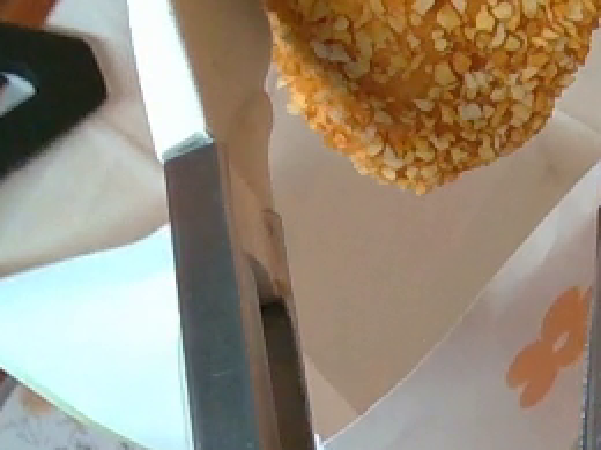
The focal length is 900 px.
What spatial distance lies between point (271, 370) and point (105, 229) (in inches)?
4.49

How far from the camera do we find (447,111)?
0.445ft

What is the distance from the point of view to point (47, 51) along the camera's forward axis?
20.9 centimetres

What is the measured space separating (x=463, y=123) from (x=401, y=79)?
0.012 meters

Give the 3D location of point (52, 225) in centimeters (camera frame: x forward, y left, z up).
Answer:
(19.8, 5.1, -0.1)

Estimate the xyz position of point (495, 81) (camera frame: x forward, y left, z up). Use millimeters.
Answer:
(132, -28, 21)

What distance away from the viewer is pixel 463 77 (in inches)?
5.18

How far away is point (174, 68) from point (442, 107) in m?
0.047

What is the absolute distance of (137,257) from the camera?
0.569ft

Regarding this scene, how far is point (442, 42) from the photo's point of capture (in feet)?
0.421

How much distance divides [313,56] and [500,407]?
0.081 metres

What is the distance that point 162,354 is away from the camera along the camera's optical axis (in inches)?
7.21

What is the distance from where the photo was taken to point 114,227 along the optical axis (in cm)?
20.0

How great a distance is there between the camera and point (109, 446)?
0.526 meters

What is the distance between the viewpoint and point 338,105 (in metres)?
0.138

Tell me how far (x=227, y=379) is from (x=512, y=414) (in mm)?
104

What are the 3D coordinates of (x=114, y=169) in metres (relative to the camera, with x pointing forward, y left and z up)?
(0.208, 0.040, 0.011)

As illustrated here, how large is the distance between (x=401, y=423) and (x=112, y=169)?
86 millimetres
